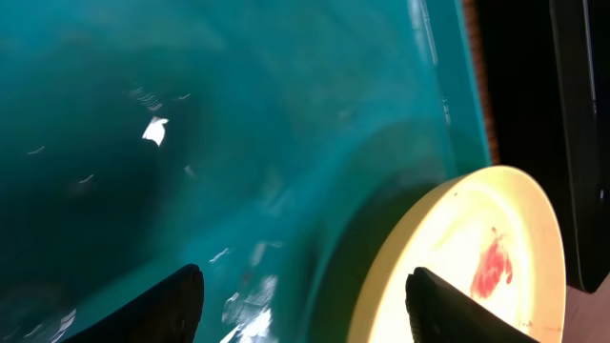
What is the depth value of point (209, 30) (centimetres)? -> Close to 12.0 cm.
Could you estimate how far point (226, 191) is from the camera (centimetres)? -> It's roughly 12.5 cm from the lens.
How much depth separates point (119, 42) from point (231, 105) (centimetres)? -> About 2.0 cm further away.
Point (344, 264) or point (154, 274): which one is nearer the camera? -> point (154, 274)
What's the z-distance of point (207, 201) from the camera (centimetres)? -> That's 12.1 cm.
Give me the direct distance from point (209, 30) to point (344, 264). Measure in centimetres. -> Approximately 12.2 cm.
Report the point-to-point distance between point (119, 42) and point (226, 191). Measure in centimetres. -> It's about 6.4 cm.
